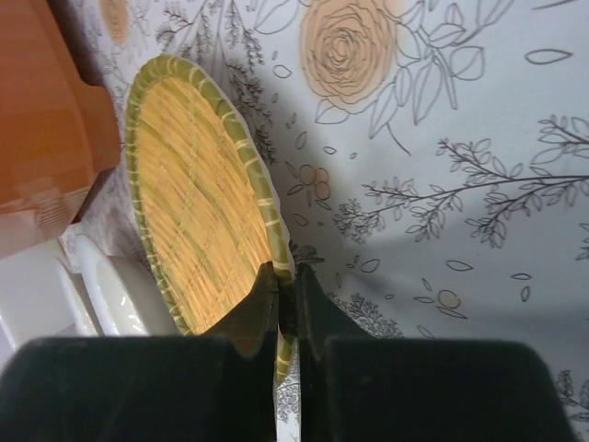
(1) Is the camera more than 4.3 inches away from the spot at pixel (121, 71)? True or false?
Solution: True
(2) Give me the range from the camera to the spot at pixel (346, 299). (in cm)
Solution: About 16.1 centimeters
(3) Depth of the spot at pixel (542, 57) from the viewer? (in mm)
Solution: About 83 millimeters
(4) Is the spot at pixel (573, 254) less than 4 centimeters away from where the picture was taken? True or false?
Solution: False
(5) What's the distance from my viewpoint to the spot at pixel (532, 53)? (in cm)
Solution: About 8.5 centimeters
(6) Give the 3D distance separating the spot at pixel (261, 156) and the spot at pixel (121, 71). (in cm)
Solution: About 14.7 centimeters
